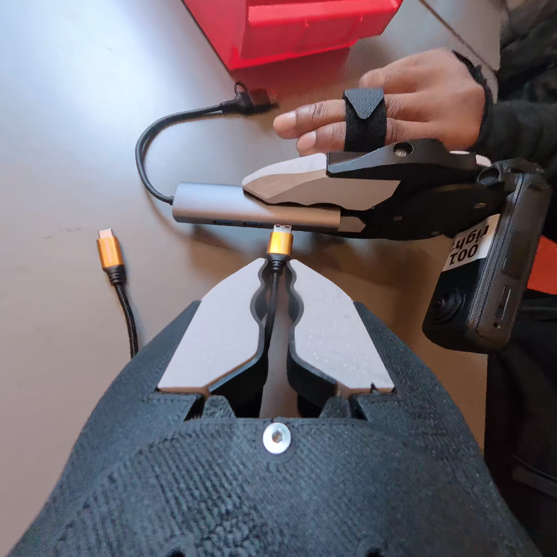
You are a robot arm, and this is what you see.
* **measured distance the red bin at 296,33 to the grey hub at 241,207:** 17.5 cm
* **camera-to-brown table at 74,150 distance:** 16.0 cm
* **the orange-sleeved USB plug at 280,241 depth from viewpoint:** 14.2 cm
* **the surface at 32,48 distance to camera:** 16.1 cm
